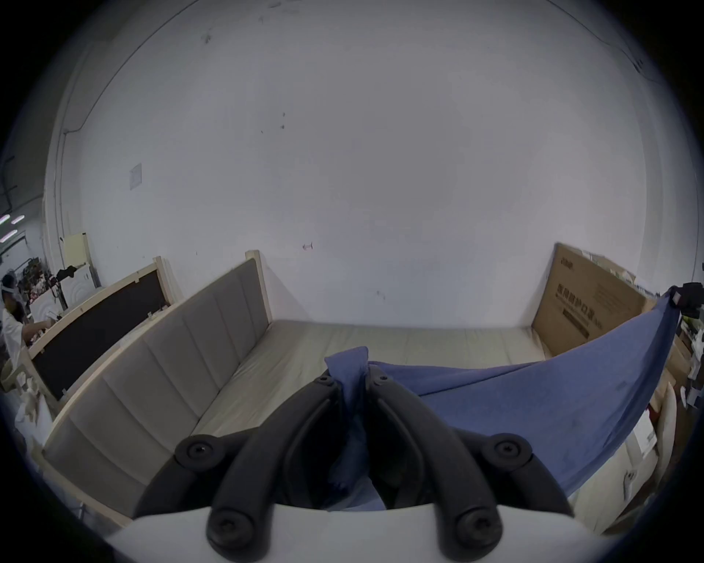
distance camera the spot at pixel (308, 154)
I'd estimate 29.0 inches.
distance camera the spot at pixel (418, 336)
I'd estimate 36.1 inches.
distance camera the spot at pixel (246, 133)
I'd estimate 28.0 inches.
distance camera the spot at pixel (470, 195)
I'd estimate 28.3 inches.
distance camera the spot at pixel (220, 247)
I'd estimate 37.9 inches.
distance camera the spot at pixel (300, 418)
I'd estimate 2.5 inches.
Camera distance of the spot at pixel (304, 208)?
About 32.9 inches.
